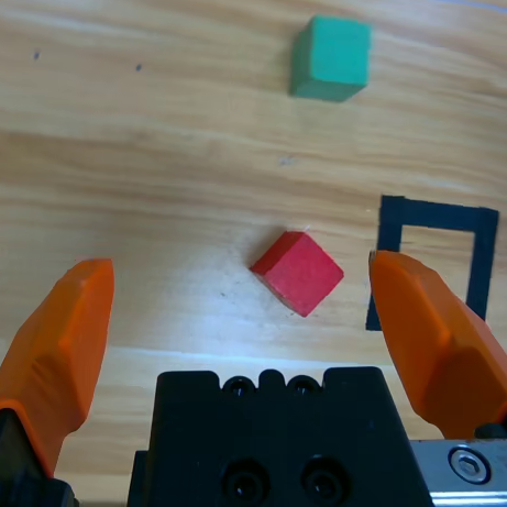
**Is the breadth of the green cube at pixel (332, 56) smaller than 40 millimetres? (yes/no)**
No

